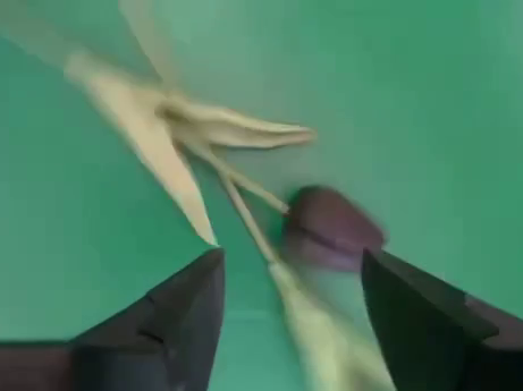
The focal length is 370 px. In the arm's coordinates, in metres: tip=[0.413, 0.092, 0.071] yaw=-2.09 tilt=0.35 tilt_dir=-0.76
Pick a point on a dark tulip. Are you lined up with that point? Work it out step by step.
Dark tulip: pixel (329, 230)
Going straight down, the gripper lands at: (269, 235)
Gap right in the image: about 0.029 m
Gap up in the image: about 0.002 m
Image right, in the arm's axes = (cos(yaw), sin(yaw)) = (cos(-2.09), sin(-2.09)) = (-0.496, -0.868)
Image up, in the arm's axes = (-sin(yaw), cos(yaw)) = (0.868, -0.496)
Move = gap right * image right + gap up * image up = 0.029 * (-0.496, -0.868) + 0.002 * (0.868, -0.496) = (-0.013, -0.026) m
Goal = tip + move = (0.413, 0.092) + (-0.013, -0.026) = (0.400, 0.066) m
Distance to move = sqrt((-0.013)^2 + (-0.026)^2) = 0.029 m
Lined up (within 0.02 m)? 0.029 >= 0.02, so no
